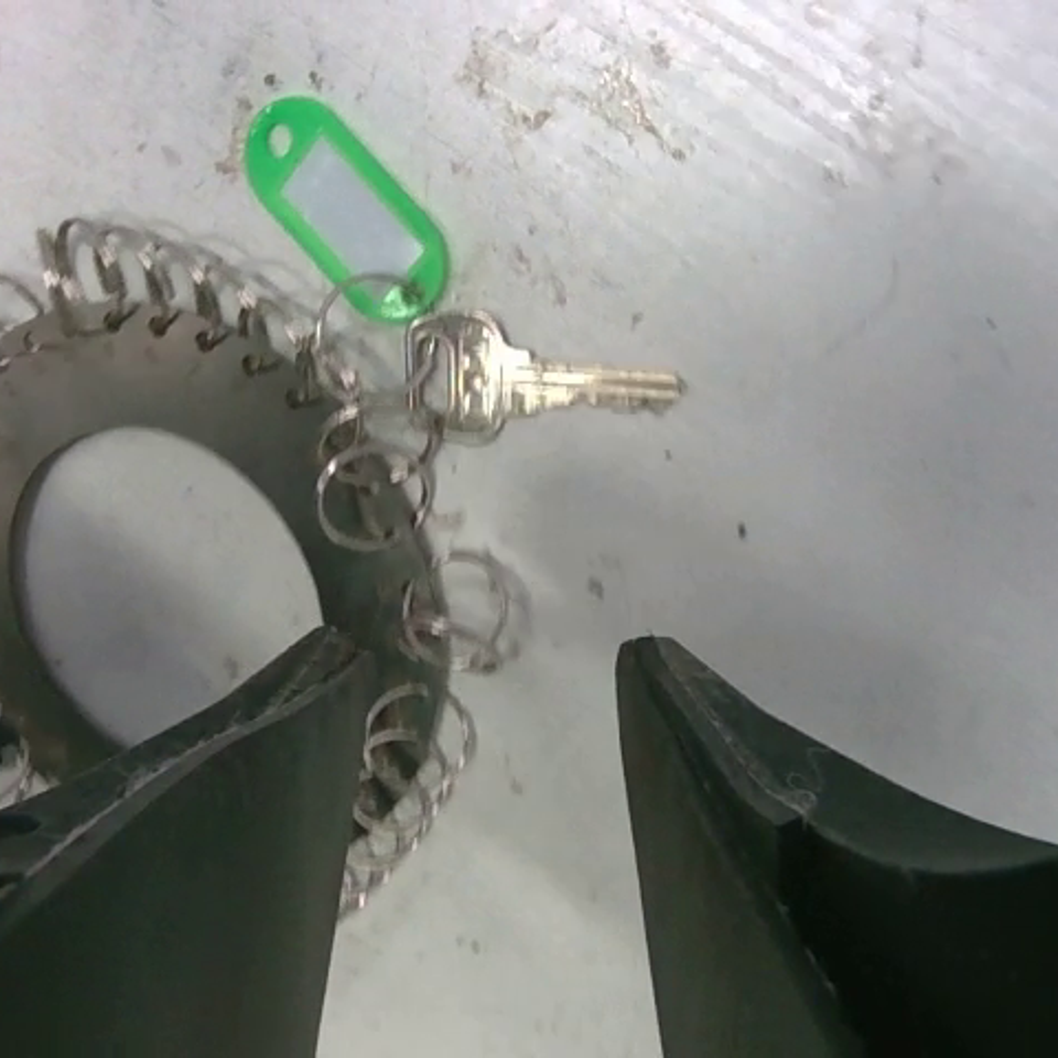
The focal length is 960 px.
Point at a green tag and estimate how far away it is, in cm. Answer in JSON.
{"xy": [336, 199], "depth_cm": 18.1}
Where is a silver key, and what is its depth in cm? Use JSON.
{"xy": [510, 384], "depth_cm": 18.0}
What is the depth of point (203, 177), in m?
0.188
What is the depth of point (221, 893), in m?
0.077
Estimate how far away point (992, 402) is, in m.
0.155
